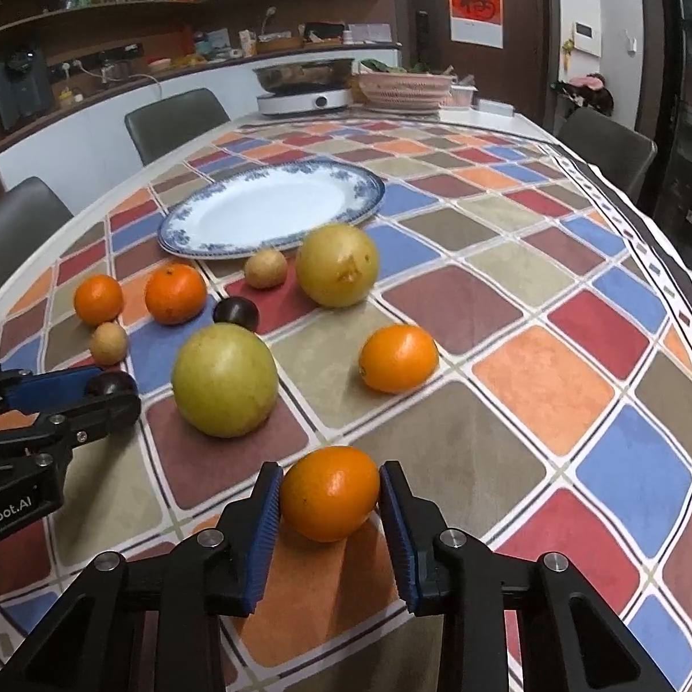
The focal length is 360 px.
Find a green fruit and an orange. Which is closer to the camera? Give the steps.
Green fruit: pixel (224, 373), depth ≈ 13.5 cm
Orange: pixel (329, 493), depth ≈ 10.2 cm
Comparison: 10.2 < 13.5
Closer: orange
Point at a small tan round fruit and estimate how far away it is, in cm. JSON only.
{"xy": [109, 340], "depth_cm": 18.3}
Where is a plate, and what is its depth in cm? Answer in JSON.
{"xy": [266, 205], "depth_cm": 31.1}
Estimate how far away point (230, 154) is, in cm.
49.3
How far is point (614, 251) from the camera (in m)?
0.25
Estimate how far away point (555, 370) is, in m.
0.17
